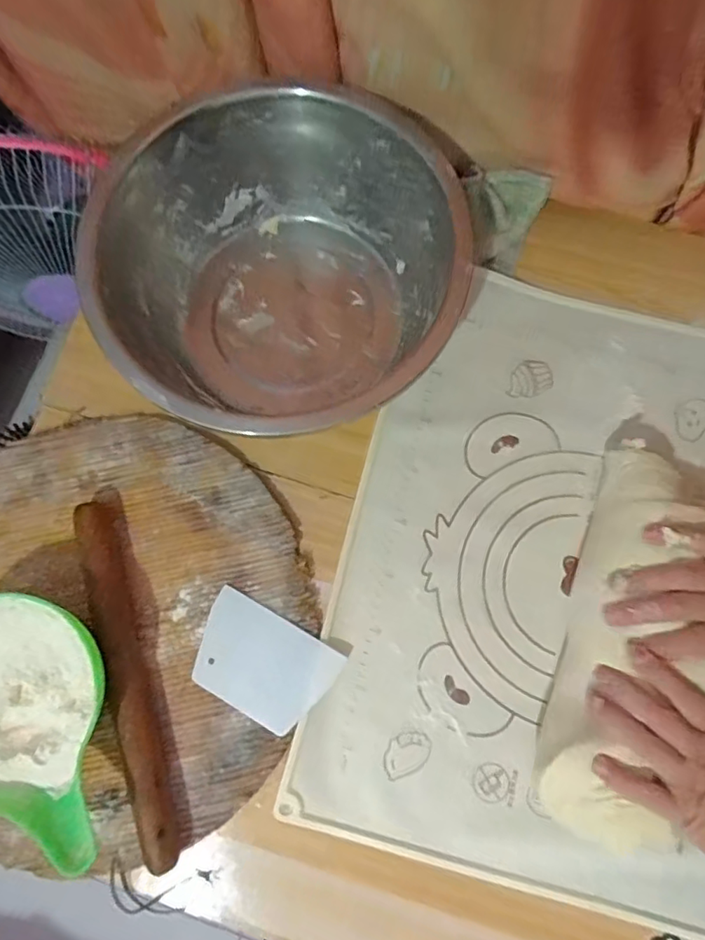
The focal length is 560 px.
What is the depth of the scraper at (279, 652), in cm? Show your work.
Edge pixels: (208, 614), (329, 689)
Physical span ≈ 11.7 cm
Span in pixels = √((329 − 208)² + (689 − 614)²) = 142 px
Distance from the camera = focal length × physical span ÷ span in pixels = 560 × 11.7 ÷ 142 = 46.1 cm
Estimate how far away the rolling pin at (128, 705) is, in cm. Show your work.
Edge pixels: (95, 502), (168, 870)
Physical span ≈ 30.0 cm
Span in pixels = √((168 − 95)² + (870 − 502)²) = 375 px
Distance from the camera = focal length × physical span ÷ span in pixels = 560 × 30.0 ÷ 375 = 44.8 cm
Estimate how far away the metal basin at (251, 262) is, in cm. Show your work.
Edge pixels: (75, 260), (475, 260)
Physical span ≈ 33.8 cm
Span in pixels = 475 − 75 = 400 px
Distance from the camera = focal length × physical span ÷ span in pixels = 560 × 33.8 ÷ 400 = 47.3 cm
